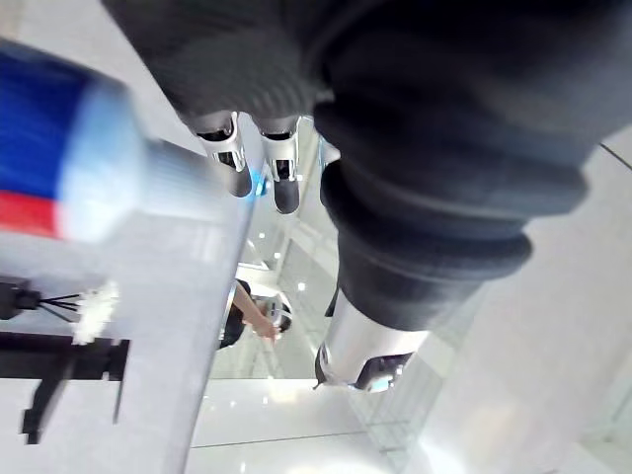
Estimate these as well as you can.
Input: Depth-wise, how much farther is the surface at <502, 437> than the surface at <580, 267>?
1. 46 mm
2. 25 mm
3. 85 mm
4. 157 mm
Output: 4
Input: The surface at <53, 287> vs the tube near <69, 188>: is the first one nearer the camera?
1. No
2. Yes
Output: 1
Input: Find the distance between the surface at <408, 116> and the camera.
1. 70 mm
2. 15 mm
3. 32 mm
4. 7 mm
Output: 1
